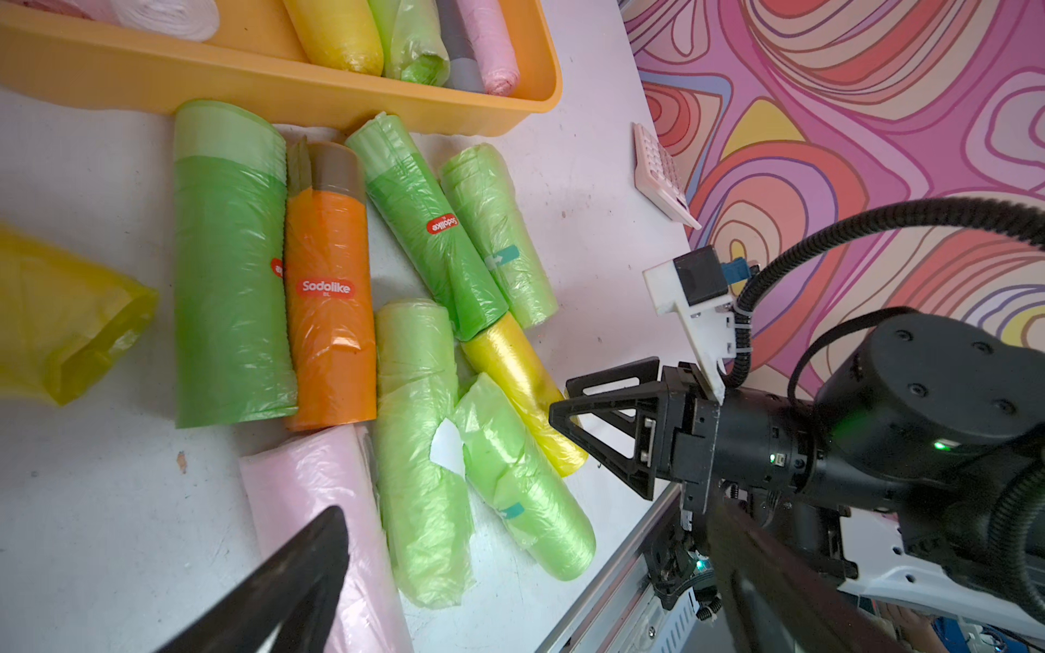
**When the pink roll at pixel (x=310, y=474) is dragged toward the photo's centre, which side of it leads, right or left? Return JSON.**
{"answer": "right"}

**Which direction would be a mistaken instruction for sliding from the pale green roll at pixel (x=513, y=477) over to the pink roll at pixel (x=310, y=474) in this image, left or right? Return JSON.**
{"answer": "right"}

